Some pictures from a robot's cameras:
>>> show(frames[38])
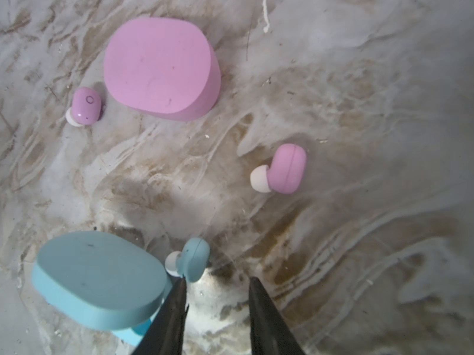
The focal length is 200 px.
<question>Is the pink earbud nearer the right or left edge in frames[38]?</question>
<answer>left</answer>
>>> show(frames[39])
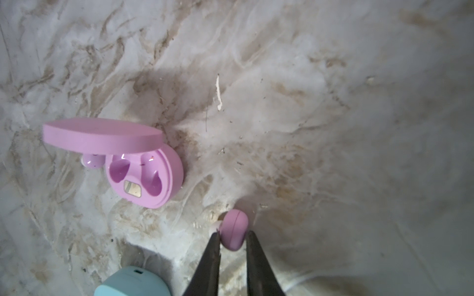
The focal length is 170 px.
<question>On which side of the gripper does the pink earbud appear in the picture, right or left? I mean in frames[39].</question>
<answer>left</answer>
